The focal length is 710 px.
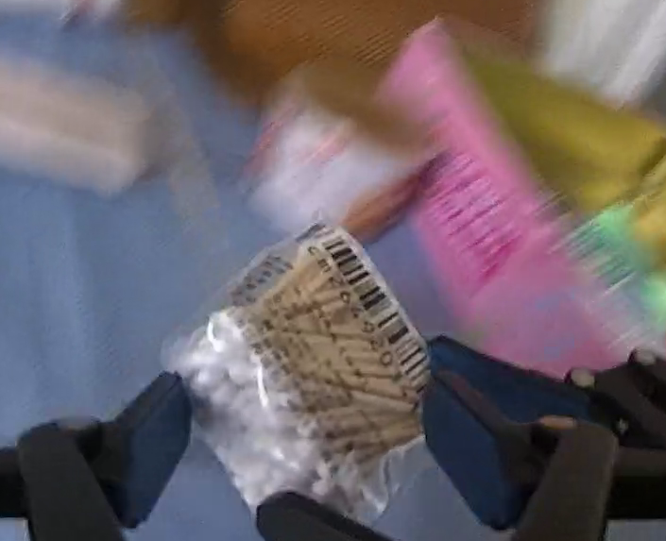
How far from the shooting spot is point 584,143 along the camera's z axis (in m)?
0.561

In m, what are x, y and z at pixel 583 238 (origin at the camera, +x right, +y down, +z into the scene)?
(0.127, -0.015, 0.342)

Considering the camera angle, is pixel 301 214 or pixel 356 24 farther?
pixel 356 24

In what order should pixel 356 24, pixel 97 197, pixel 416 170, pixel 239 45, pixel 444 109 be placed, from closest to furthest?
pixel 97 197
pixel 416 170
pixel 444 109
pixel 239 45
pixel 356 24

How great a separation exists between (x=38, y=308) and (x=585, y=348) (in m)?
0.211

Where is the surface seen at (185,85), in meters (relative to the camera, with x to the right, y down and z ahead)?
(-0.091, -0.114, 0.416)

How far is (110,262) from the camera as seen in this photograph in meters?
0.273

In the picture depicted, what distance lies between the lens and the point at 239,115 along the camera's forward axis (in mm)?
411

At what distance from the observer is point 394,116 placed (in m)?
0.365

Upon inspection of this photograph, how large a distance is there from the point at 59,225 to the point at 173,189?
6.7 centimetres

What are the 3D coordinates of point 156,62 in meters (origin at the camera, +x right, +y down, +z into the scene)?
(-0.113, -0.132, 0.425)

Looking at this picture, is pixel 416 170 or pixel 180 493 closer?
pixel 180 493

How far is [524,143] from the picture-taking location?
54.3 centimetres

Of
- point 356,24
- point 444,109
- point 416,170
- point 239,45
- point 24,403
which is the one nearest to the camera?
point 24,403

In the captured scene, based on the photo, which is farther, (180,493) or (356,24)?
(356,24)

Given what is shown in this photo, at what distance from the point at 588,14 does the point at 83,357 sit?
735mm

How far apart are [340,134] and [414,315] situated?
0.091 m

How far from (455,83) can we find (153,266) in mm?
205

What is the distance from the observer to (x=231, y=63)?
1.528 feet

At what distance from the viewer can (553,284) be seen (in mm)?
293

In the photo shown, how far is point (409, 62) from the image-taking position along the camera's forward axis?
0.443 m

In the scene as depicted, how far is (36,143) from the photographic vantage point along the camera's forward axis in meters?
0.278
